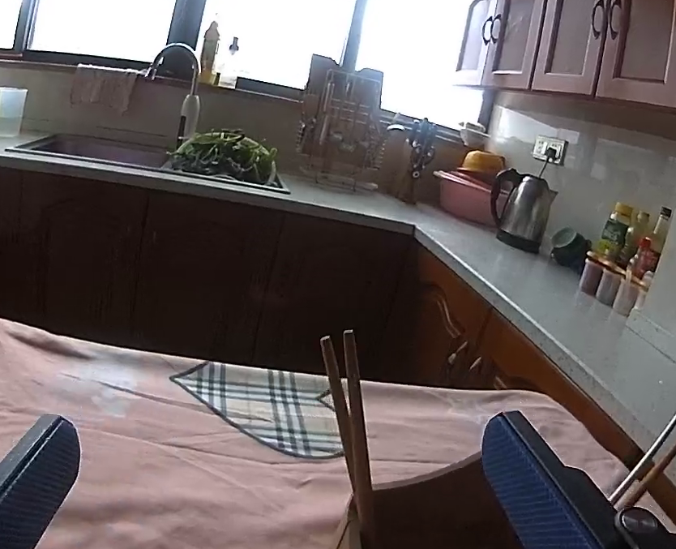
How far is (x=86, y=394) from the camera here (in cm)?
42.5

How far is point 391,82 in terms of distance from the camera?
6.457 ft

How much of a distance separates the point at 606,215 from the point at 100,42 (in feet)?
6.284

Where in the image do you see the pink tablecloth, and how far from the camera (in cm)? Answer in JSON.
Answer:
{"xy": [155, 472], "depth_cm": 36.2}

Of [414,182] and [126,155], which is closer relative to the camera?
[126,155]

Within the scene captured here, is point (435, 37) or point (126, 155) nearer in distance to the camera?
point (126, 155)

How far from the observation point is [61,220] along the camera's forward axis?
3.789 feet

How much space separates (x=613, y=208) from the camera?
1.320 meters

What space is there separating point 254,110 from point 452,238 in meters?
0.847

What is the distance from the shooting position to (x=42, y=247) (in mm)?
1167

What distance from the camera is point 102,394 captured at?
1.417 ft

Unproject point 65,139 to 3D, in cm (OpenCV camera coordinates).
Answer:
(-89.5, -45.6, 144.3)

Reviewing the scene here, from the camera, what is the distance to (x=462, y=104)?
205.1 cm

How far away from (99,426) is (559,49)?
1.410m

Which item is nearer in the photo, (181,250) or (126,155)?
(181,250)

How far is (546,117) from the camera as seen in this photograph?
1.701 metres

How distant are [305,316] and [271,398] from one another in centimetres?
88.5

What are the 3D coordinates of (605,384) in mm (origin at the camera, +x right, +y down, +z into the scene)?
(387, 155, 634)
